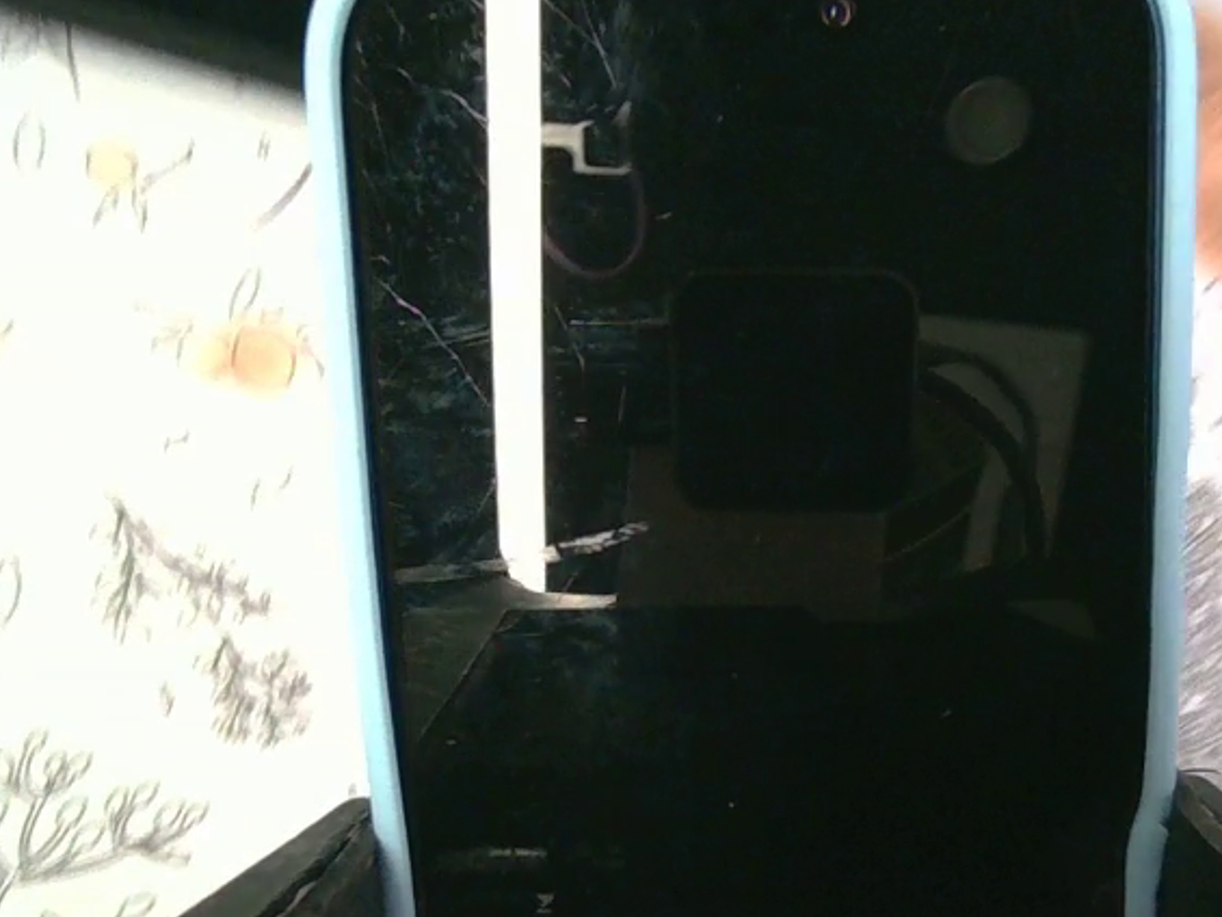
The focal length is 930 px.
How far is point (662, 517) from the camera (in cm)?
8.2
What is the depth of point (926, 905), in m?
0.086
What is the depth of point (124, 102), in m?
0.170
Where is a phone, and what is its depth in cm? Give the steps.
Pixel: (762, 234)
Edges: (355, 506), (1181, 506)
Apparent span = 1181 - 355 = 826 px
Physical span ≈ 7.3 cm
Distance from the camera = focal length × physical span / apparent span = 930 × 7.3 / 826 = 8.2 cm
